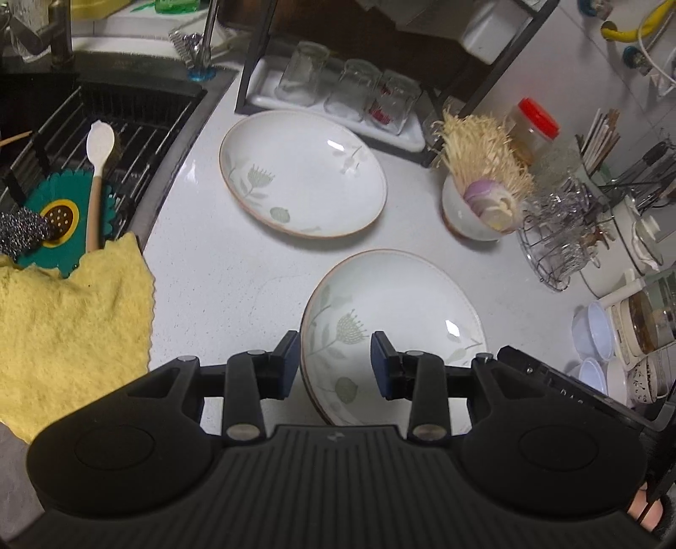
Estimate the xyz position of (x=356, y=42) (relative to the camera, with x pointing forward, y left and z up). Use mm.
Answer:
(350, -26, 302)

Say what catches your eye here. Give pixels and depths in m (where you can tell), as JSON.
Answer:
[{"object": "wire stand", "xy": [555, 251]}, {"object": "glass rack", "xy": [367, 127]}, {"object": "bowl", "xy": [473, 215], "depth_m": 0.338}, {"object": "flower-patterned plate", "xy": [393, 321], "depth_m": 0.296}]

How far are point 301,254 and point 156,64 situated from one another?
395 mm

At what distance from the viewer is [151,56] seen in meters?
0.364

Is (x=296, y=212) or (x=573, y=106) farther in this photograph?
(x=573, y=106)

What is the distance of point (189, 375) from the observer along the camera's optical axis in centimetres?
8.2

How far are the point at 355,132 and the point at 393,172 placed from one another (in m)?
0.076

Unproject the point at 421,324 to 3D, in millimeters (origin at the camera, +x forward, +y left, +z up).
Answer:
(306, -85, -58)

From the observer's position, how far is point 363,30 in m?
0.334

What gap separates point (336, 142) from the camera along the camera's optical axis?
368 mm

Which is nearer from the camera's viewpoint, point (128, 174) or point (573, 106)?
point (128, 174)

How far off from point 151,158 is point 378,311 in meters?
0.300

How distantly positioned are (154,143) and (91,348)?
0.330 m

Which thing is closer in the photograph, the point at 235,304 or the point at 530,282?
the point at 235,304

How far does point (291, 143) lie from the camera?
1.165 feet

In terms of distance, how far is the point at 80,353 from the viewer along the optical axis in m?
0.181

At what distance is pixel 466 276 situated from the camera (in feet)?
1.244

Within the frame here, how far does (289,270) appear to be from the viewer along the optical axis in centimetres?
29.1
